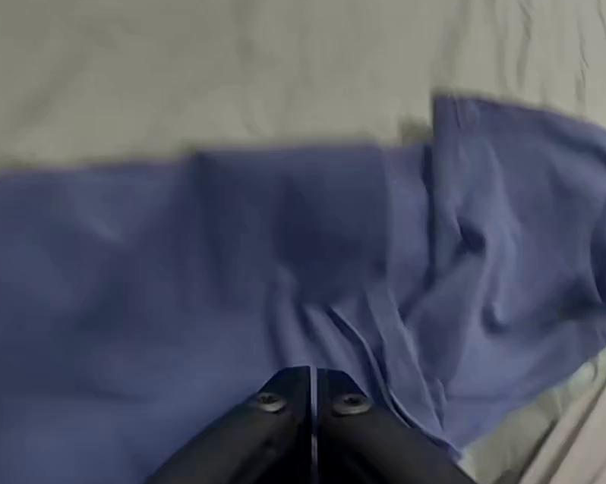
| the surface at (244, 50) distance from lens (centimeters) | 16.6 |
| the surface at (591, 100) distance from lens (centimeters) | 35.6 |
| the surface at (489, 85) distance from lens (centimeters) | 25.9 |
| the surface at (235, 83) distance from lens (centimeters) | 16.1 |
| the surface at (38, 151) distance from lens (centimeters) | 11.9 |
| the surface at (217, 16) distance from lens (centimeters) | 16.2 |
